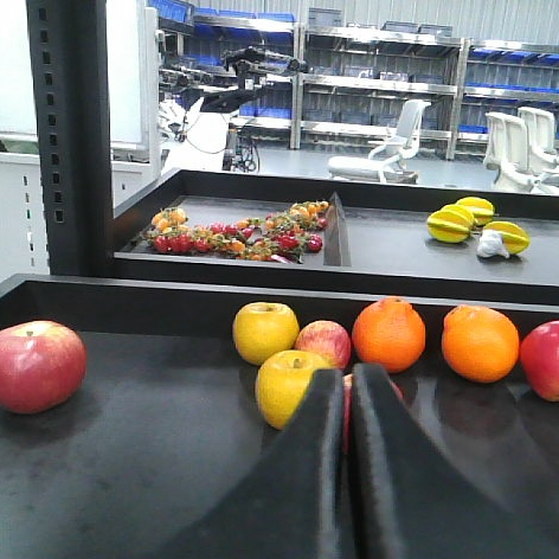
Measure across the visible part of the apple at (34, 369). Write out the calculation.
Physical size ≈ 8.9 cm
Edge pixels: (34, 321), (34, 412)
Size in pixels = 412 - 321 = 91 px
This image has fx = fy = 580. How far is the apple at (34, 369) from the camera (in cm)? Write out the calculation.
Depth = focal length * physical size / size in pixels = 580 * 8.9 / 91 = 56.7 cm
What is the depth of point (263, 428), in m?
0.599
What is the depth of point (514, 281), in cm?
88.7
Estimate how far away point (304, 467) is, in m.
0.081
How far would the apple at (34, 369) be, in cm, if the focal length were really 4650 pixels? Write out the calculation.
Depth = focal length * physical size / size in pixels = 4650 * 8.9 / 91 = 454.8 cm
